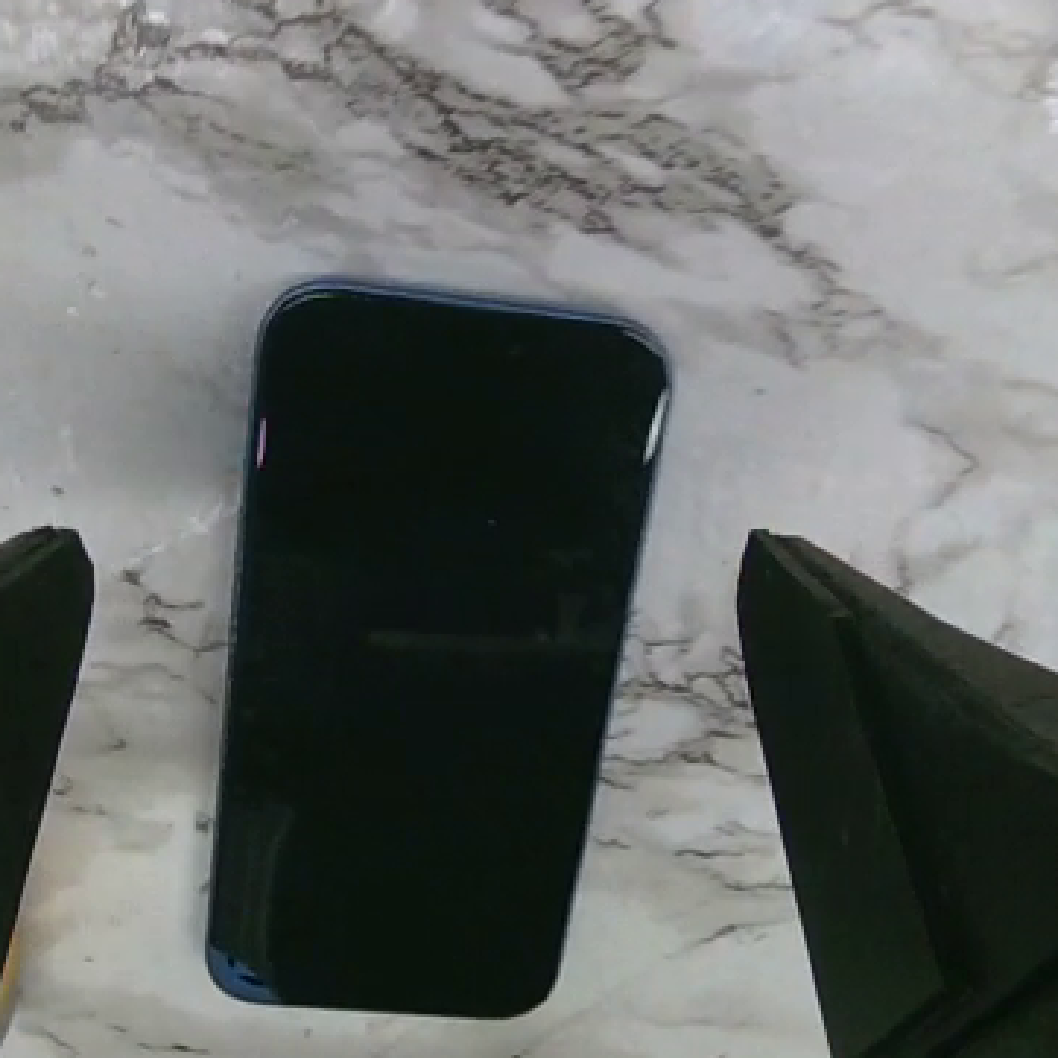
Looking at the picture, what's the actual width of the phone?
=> To fit around the phone, the fingers should spread 7 cm.
